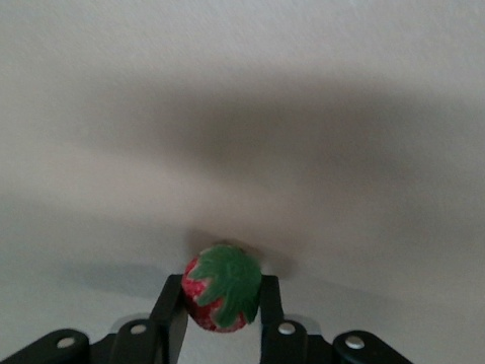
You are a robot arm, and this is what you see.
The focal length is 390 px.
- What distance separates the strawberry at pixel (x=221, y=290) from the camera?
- 0.136 m
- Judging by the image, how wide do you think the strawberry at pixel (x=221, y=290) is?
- 0.028 m
